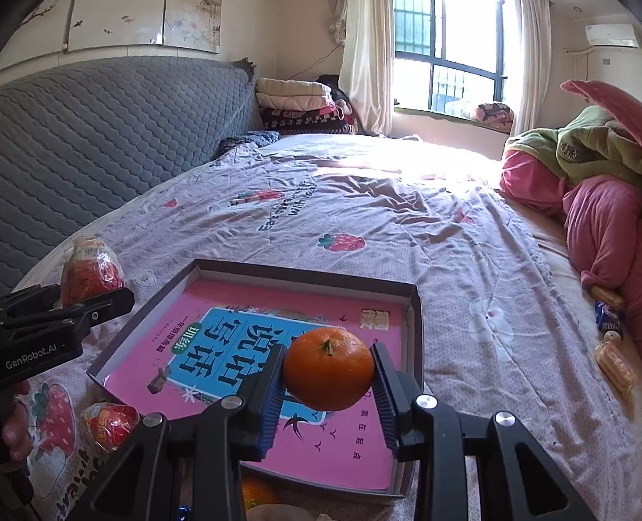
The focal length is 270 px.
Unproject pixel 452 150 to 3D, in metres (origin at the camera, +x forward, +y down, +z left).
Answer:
(1.202, -0.587, -0.677)

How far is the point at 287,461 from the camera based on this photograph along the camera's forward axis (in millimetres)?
154

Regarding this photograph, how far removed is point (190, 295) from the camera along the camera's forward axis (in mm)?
331

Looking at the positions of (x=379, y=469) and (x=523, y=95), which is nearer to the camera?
(x=379, y=469)

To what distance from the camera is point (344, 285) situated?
1.030 ft

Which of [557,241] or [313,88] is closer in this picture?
[557,241]

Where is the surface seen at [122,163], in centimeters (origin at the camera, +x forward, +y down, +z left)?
(68.6, -34.3, 67.1)

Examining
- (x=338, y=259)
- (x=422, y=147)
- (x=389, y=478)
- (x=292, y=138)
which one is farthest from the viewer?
(x=292, y=138)

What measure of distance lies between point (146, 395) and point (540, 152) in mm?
1057

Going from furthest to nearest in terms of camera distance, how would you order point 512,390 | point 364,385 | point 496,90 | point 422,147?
1. point 496,90
2. point 422,147
3. point 512,390
4. point 364,385

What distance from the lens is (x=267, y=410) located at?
0.07m

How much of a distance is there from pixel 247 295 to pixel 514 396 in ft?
1.07

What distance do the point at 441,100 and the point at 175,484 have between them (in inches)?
146.24

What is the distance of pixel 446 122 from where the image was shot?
2.26 meters

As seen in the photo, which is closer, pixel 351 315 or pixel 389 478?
pixel 389 478

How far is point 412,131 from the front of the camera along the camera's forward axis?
2.38 metres

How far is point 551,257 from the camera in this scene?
16.02 inches

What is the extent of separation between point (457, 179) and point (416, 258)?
496 millimetres

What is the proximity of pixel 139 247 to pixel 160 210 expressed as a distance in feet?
0.60

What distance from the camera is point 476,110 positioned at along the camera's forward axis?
2.08 meters

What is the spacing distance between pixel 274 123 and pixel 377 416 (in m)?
1.93

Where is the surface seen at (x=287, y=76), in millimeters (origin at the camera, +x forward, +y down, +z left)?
(2222, -1845, 344)

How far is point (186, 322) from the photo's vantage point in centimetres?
28.8
